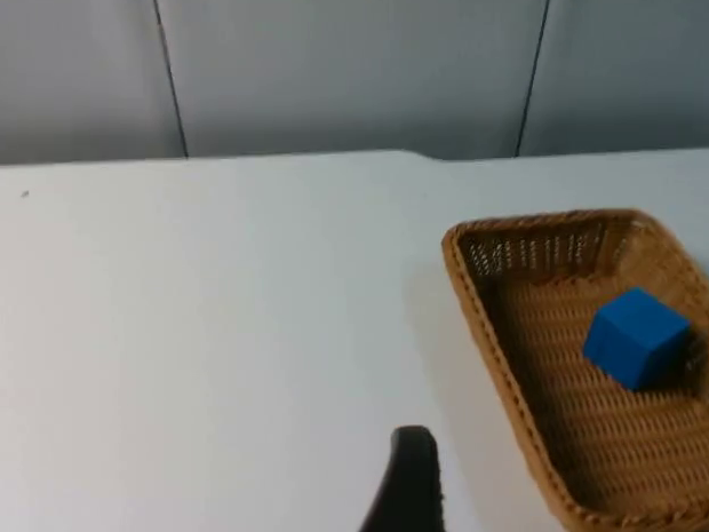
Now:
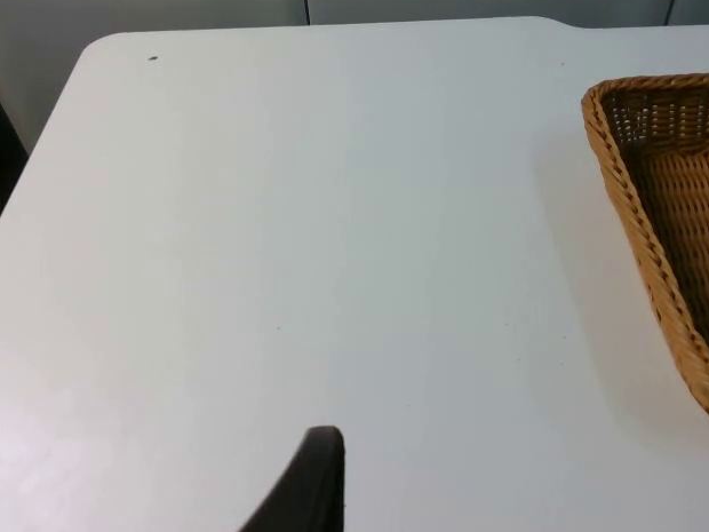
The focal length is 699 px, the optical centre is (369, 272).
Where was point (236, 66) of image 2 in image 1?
[113, 205]
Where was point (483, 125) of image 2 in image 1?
[357, 258]
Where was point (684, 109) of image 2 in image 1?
[533, 244]
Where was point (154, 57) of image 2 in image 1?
[26, 192]
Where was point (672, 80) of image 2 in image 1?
[520, 221]
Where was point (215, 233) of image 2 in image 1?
[90, 386]
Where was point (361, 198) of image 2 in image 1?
[242, 339]
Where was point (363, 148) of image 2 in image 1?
[242, 286]
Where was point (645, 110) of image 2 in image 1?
[499, 246]
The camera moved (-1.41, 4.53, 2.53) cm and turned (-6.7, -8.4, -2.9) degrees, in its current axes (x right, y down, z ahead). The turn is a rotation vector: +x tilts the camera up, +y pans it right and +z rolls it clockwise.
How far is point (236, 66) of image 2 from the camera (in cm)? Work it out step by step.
In image 1: (113, 205)
Lens distortion: small
Corrected for the turn = (113, 205) rotated by (6.7, 8.4, 2.9) degrees = (226, 115)
Shift in y = 115 - 66 = 49 px
Pixels from centre = 115 - 272 = -157 px
Depth = (focal length × move down - pixels from centre × move ahead) / shift = (699 × 4.53 - (-157) × 2.53) / 49 = (3166.47 - (-397.21)) / 49 = 3563.68 / 49 = 72.7 cm
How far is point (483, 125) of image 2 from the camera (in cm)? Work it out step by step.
In image 1: (357, 258)
Lens distortion: small
Corrected for the turn = (357, 258) rotated by (6.7, 8.4, 2.9) degrees = (463, 177)
Shift in y = 177 - 125 = 52 px
Pixels from centre = 177 - 272 = -95 px
Depth = (focal length × move down - pixels from centre × move ahead) / shift = (699 × 4.53 - (-95) × 2.53) / 52 = (3166.47 - (-240.35)) / 52 = 3406.82 / 52 = 65.5 cm
